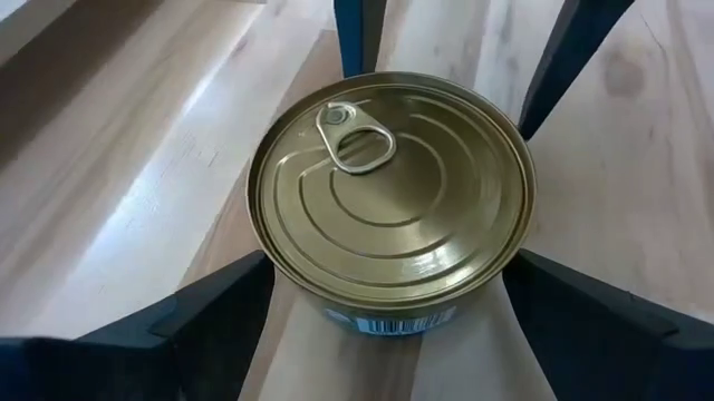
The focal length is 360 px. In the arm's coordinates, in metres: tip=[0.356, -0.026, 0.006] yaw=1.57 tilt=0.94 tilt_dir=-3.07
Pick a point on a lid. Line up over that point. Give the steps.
Lid: at (393, 188)
Going straight down, the gripper lands at: (393, 266)
Offset right in the image ~ 0.001 m
Offset up in the image ~ 0.011 m
Image right, in the arm's axes = (cos(yaw), sin(yaw)) = (cos(1.57), sin(1.57)) = (0.001, 1.000)
Image up, in the arm's axes = (-sin(yaw), cos(yaw)) = (-1.000, 0.001)
Move = offset right * image right + offset up * image up = 0.001 * (0.001, 1.000) + 0.011 * (-1.000, 0.001) = (-0.011, 0.001) m
Goal = tip + move = (0.356, -0.026) + (-0.011, 0.001) = (0.345, -0.025) m
Length of the move = sqrt((-0.011)**2 + 0.001**2) = 0.011 m
Already lined up (within 0.02 m)? 0.011 < 0.02, so yes
